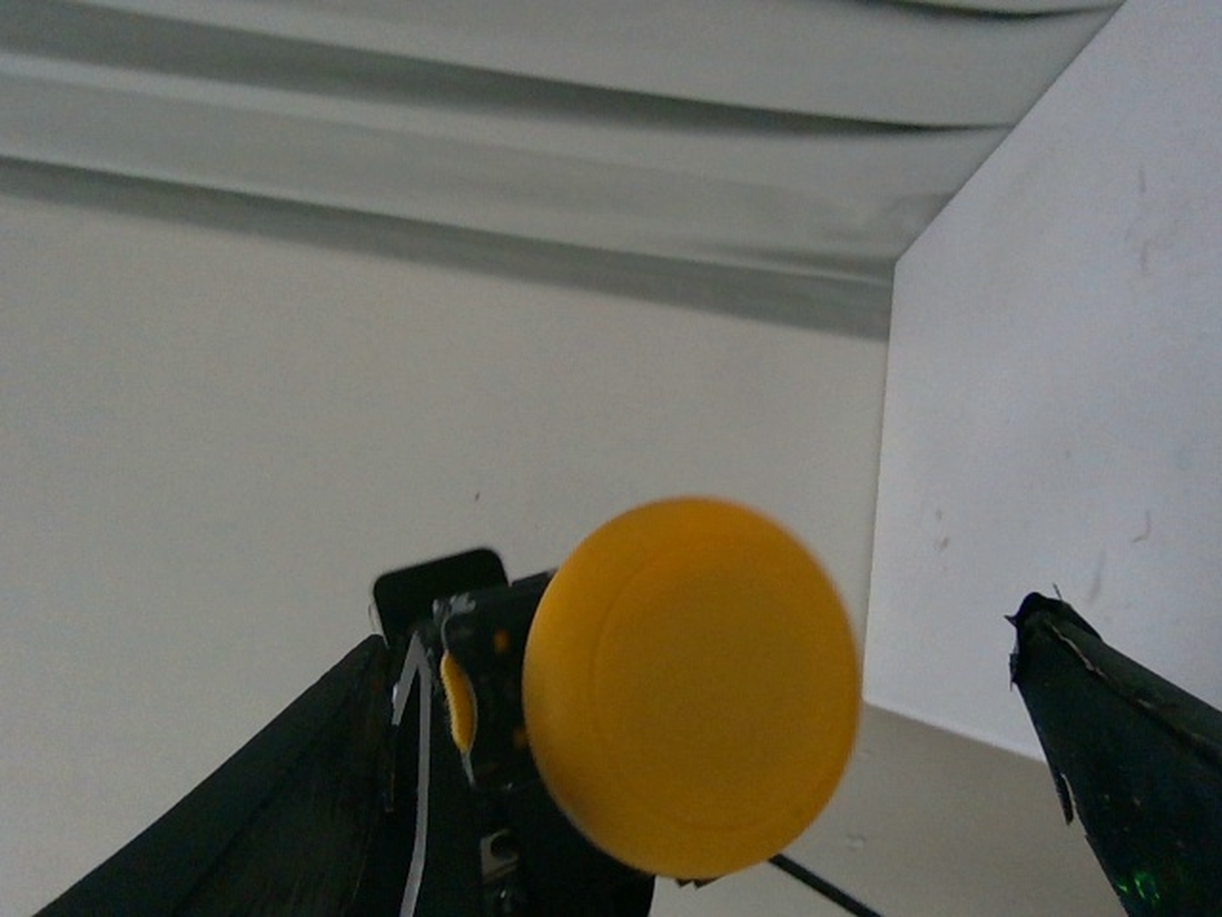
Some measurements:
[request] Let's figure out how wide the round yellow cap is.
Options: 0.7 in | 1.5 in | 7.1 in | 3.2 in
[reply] 1.5 in
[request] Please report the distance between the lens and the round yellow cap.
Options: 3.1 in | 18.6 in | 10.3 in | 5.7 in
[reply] 3.1 in
